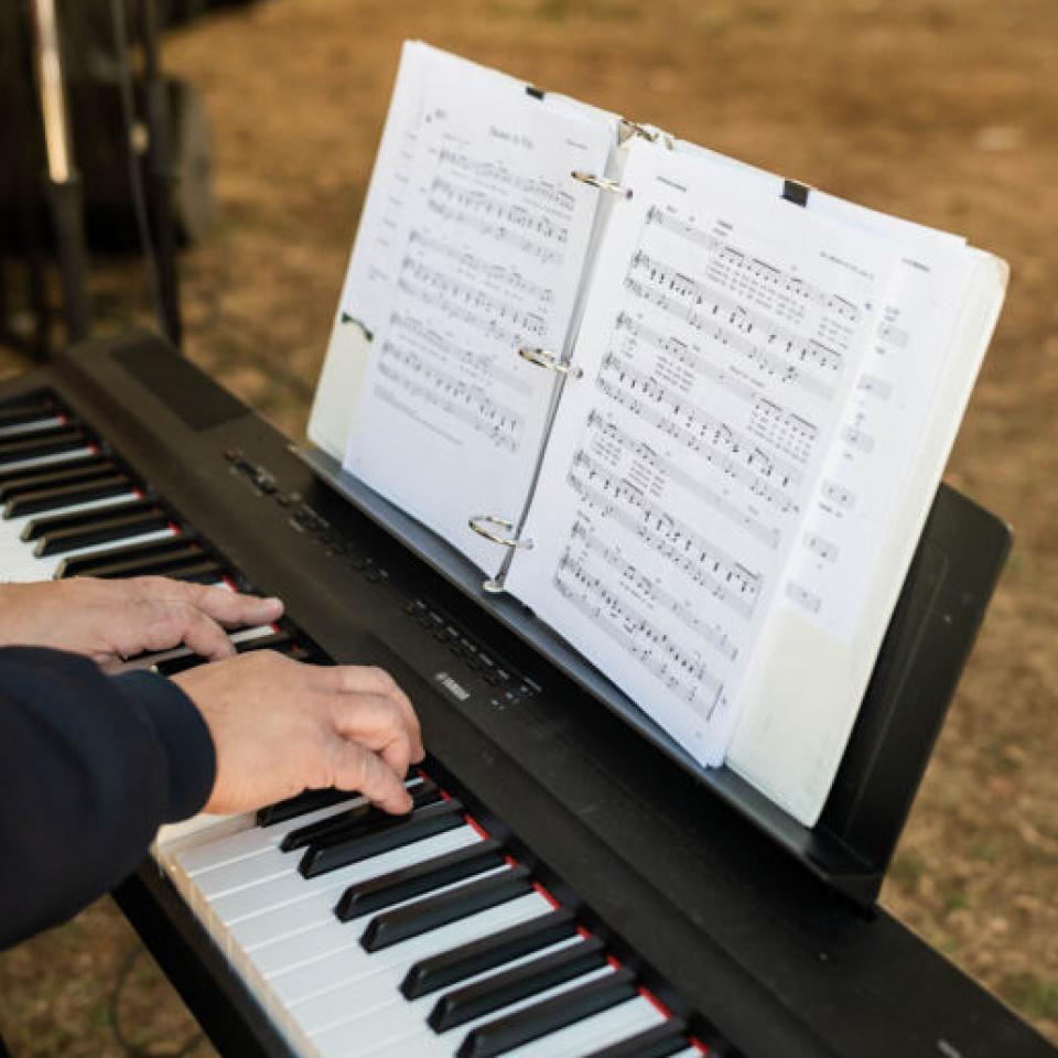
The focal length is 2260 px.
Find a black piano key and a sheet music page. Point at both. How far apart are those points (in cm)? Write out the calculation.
Black piano key: pixel (486, 953), depth ≈ 104.4 cm
Sheet music page: pixel (697, 434), depth ≈ 109.2 cm
Offset across the image ≈ 26.2 cm
Depth offset = 109.2 - 104.4 = 4.8 cm
Total distance = sqrt(offset across the image^2 + depth offset^2) = sqrt(26.2^2 + 4.8^2) = 26.6 cm
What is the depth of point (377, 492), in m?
1.326
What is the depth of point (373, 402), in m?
1.320
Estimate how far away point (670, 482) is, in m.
1.106
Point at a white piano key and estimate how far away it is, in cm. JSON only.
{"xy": [399, 954], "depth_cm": 105.0}
